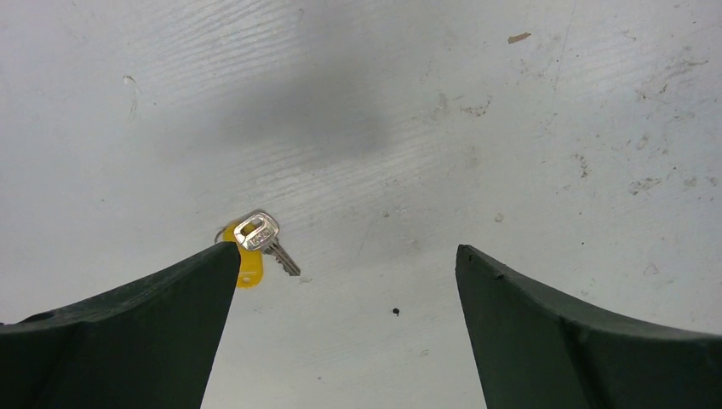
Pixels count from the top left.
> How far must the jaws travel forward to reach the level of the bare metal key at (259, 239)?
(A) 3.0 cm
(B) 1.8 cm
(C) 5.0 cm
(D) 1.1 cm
C
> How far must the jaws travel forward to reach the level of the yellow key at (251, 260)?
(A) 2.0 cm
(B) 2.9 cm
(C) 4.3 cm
C
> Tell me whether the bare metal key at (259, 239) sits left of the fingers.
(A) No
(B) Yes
B
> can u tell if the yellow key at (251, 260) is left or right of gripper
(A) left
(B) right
A
